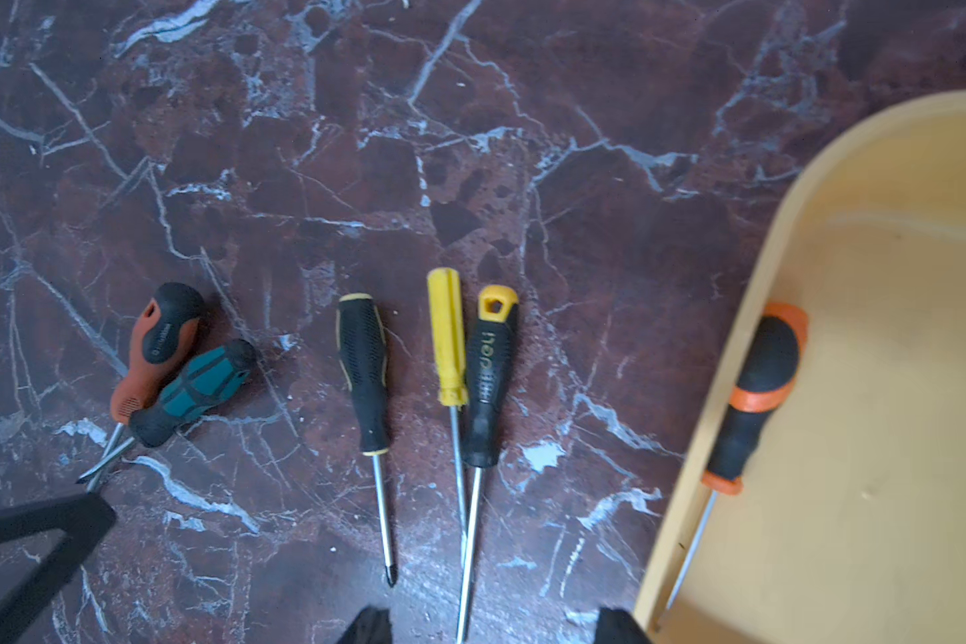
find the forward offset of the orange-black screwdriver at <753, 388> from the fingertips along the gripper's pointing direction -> 4.1 in
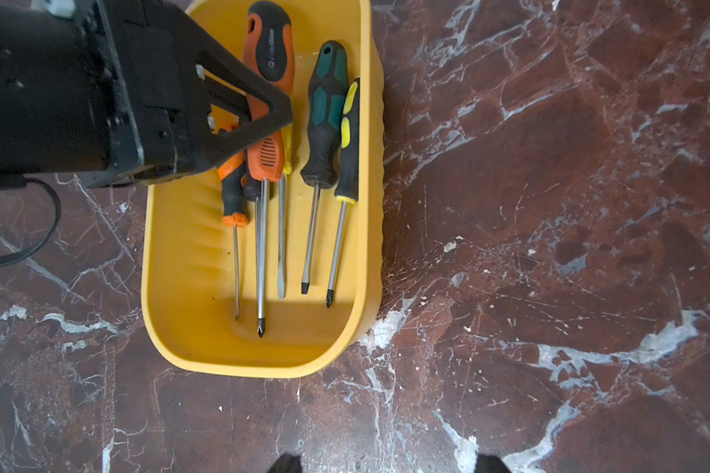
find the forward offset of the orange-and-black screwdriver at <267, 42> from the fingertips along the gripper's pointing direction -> 7.0 in
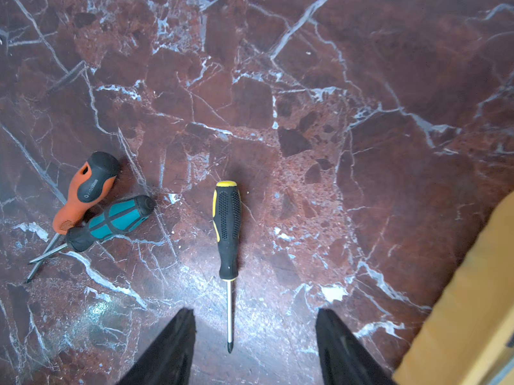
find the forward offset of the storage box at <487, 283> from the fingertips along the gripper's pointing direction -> 1.4 in
